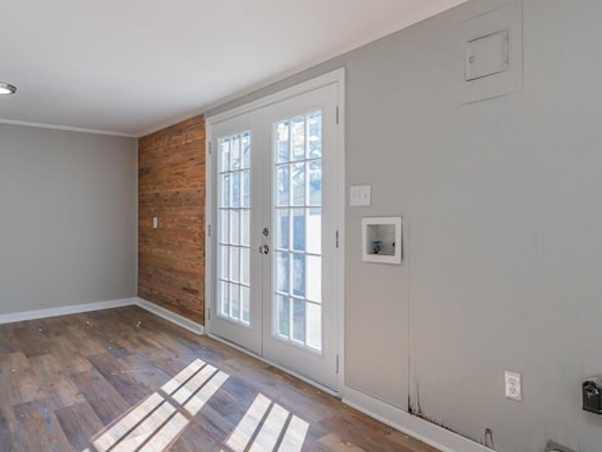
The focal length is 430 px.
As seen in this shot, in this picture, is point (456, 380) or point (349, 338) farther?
point (349, 338)

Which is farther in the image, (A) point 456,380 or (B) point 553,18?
(A) point 456,380

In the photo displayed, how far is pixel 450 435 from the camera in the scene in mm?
2192

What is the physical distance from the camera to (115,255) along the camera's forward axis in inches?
230

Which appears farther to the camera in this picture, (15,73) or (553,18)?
(15,73)

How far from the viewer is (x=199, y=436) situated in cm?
244

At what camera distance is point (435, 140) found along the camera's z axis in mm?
2249

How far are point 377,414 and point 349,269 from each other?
894 mm

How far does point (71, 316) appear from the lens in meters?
5.33

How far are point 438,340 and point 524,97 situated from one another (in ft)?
4.21

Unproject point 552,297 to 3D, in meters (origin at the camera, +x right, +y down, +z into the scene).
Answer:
(1.10, 0.31, 1.81)

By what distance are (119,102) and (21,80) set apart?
84cm

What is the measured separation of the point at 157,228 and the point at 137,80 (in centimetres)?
234

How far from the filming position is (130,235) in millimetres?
5954

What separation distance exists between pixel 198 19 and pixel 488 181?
1.79 meters

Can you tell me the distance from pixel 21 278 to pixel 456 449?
5.13 m

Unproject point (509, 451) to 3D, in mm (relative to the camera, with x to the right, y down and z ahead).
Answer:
(976, 1053, 1968)

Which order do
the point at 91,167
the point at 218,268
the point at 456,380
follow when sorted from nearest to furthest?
the point at 456,380
the point at 218,268
the point at 91,167

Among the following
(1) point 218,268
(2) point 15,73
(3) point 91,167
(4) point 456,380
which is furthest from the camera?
(3) point 91,167

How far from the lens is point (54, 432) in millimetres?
2527

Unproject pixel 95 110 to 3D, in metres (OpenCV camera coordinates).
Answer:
(-2.16, -1.22, 4.56)

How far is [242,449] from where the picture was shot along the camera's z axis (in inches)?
90.4

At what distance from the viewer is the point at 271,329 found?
3550 millimetres
